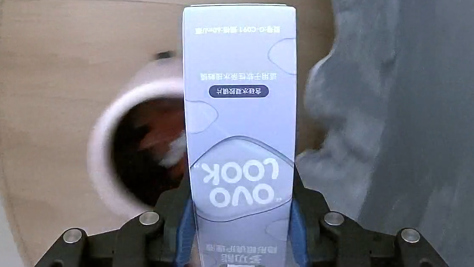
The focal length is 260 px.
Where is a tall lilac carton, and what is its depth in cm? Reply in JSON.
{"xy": [239, 49], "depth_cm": 8.3}
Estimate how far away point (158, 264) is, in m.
0.062
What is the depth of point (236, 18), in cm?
8.2
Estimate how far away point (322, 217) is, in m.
0.077
